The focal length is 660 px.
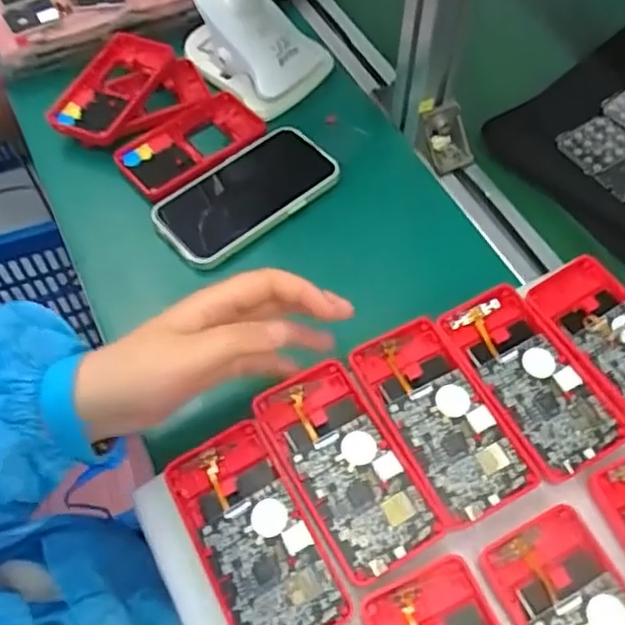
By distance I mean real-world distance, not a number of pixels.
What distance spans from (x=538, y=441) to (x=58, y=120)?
45.1 centimetres

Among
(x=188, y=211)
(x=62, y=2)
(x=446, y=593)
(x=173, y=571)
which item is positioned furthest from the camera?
(x=188, y=211)

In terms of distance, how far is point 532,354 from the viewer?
0.417 meters

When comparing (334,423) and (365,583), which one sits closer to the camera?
(365,583)

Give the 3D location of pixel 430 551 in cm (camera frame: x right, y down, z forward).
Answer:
(6.4, 13.0, 35.7)

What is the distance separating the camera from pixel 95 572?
0.474 meters

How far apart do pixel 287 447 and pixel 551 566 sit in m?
0.157

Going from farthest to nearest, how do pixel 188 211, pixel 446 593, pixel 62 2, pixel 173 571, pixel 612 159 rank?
pixel 188 211, pixel 62 2, pixel 612 159, pixel 173 571, pixel 446 593

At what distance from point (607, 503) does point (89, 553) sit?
0.353m

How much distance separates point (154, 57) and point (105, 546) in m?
0.415

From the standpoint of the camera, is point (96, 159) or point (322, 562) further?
point (96, 159)

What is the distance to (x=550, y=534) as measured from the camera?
1.167 feet

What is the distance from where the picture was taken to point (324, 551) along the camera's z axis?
350mm

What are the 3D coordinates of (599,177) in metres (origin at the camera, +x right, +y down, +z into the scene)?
(0.232, -0.109, 0.532)

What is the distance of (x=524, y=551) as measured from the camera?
0.352 m

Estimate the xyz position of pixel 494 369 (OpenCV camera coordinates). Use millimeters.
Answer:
(113, 36, 411)

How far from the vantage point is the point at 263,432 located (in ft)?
1.273

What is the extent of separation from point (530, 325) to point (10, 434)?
31.8cm

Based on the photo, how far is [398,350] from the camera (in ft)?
1.374

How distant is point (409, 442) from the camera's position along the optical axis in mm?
388

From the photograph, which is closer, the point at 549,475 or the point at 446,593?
the point at 446,593

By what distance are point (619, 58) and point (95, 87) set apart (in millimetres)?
480

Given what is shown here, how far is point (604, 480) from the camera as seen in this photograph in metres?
0.373
